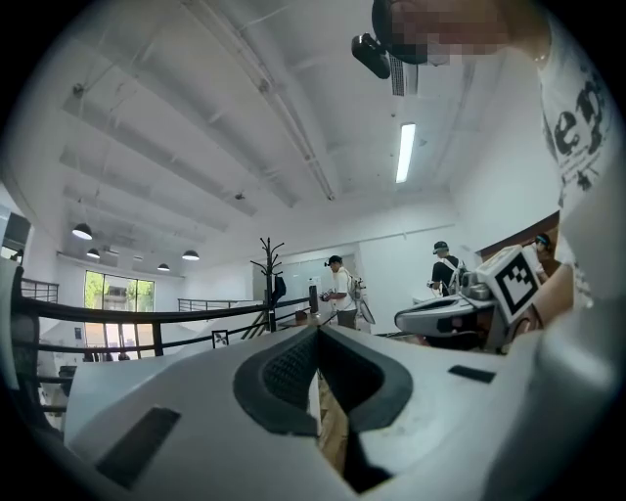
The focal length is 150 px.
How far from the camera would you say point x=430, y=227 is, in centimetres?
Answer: 276.8 centimetres.
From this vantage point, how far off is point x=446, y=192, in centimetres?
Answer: 274.4 centimetres.
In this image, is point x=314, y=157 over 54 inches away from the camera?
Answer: Yep.
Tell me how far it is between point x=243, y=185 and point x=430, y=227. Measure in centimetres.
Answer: 443.8 centimetres.
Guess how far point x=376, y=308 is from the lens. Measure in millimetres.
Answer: 2930 millimetres.
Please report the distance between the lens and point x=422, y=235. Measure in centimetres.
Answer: 284.6 centimetres.
